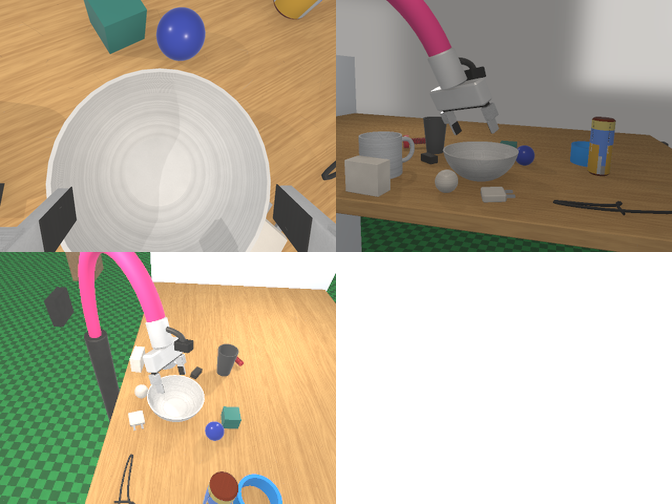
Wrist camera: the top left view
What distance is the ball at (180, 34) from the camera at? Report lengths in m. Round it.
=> 0.19m.
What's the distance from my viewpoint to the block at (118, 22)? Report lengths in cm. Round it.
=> 18cm.
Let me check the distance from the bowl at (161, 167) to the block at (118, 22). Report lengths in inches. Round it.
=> 6in.
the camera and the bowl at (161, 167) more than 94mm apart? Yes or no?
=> Yes.
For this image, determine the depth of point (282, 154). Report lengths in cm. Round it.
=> 23cm.
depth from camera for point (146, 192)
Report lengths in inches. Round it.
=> 8in.
